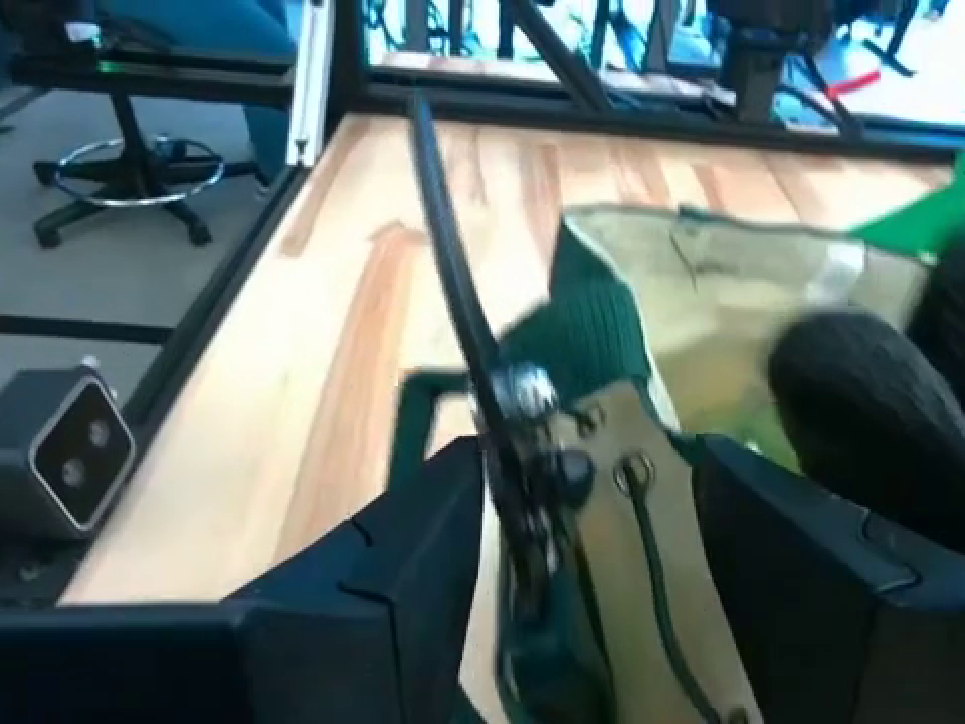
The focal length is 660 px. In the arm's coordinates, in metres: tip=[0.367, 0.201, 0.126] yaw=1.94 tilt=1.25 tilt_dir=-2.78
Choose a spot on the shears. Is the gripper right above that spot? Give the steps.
Shears: at (535, 483)
Going straight down, the gripper lands at: (602, 469)
Error right in the picture ≈ -0.011 m
Error up in the picture ≈ -0.006 m
Picture right, in the arm's axes = (cos(yaw), sin(yaw)) = (cos(1.94), sin(1.94)) = (-0.361, 0.933)
Picture up, in the arm's axes = (-sin(yaw), cos(yaw)) = (-0.933, -0.361)
Move = error right * picture right + error up * picture up = -0.011 * (-0.361, 0.933) + (-0.006) * (-0.933, -0.361) = (0.010, -0.008) m
Goal = tip + move = (0.367, 0.201) + (0.010, -0.008) = (0.377, 0.193) m
Distance to move = sqrt(0.010^2 + (-0.008)^2) = 0.013 m
Lined up (within 0.02 m)? 0.013 < 0.02, so yes
